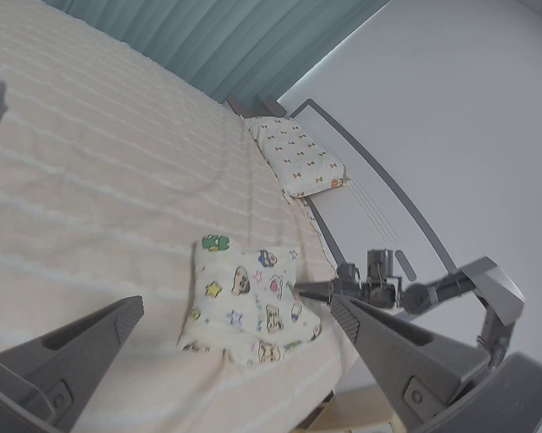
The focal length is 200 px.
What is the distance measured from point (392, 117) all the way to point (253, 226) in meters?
1.078

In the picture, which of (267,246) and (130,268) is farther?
(267,246)

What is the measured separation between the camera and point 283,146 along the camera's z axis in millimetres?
1108

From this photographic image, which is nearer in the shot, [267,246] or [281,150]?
[267,246]

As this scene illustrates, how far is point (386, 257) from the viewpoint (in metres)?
0.402

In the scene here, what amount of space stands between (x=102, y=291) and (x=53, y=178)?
0.185 meters

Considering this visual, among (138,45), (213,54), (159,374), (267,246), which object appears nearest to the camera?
(159,374)

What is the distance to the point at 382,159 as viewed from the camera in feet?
3.361

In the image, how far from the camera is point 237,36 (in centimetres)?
104.8

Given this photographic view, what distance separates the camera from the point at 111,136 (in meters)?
0.316

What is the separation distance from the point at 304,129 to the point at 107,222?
135.3cm

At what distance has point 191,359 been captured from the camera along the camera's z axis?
0.231m

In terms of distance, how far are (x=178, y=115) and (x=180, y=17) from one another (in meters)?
0.901

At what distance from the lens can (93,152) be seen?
26.3 cm

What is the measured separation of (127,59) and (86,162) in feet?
2.251

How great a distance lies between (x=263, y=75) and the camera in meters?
1.425

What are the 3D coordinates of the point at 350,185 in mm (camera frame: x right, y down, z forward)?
(446, -169, 1098)

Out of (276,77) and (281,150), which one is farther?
(276,77)

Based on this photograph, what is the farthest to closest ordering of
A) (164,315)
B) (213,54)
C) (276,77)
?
(276,77) → (213,54) → (164,315)

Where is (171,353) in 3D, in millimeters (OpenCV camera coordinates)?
(-122, 183, 215)

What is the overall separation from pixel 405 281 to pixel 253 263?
811 mm

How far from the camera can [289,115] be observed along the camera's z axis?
58.34 inches

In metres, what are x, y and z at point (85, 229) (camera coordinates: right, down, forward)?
(-0.247, 0.023, 0.201)
